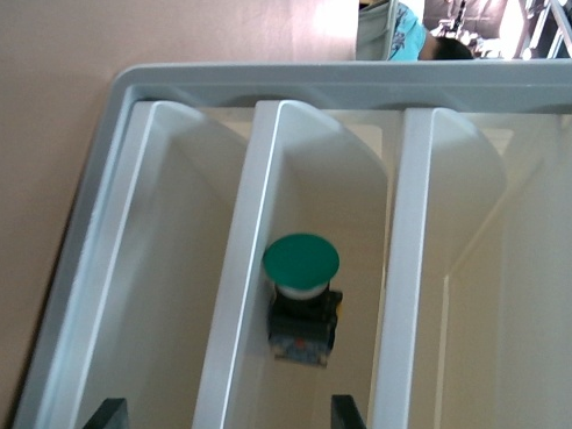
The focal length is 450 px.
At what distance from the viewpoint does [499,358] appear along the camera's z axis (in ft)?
0.758

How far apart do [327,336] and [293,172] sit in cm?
8.9

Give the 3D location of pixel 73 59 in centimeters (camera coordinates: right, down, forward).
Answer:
(-9.6, -7.0, 20.1)

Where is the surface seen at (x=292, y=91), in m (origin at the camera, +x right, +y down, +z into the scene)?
(0.003, -0.058, 0.216)

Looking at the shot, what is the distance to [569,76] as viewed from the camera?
0.631ft

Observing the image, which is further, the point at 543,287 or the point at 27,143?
the point at 543,287

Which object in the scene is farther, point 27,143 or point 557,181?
point 557,181

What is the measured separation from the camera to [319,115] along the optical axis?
0.715 ft

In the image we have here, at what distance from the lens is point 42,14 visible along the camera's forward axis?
0.181 m

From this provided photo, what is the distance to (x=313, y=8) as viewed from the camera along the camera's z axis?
28.24 inches

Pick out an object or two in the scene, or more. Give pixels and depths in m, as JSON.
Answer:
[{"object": "green button", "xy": [299, 299], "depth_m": 0.224}, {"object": "drawer", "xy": [231, 344], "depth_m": 0.182}]

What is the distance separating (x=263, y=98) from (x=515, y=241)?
5.91 inches

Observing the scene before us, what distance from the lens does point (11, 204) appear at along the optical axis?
173 mm

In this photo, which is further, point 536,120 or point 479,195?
point 479,195

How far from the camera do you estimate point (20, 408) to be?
0.180m

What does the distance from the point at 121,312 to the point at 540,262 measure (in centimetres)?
19.4

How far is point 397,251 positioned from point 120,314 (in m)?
0.130

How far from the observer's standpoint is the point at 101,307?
0.637 feet
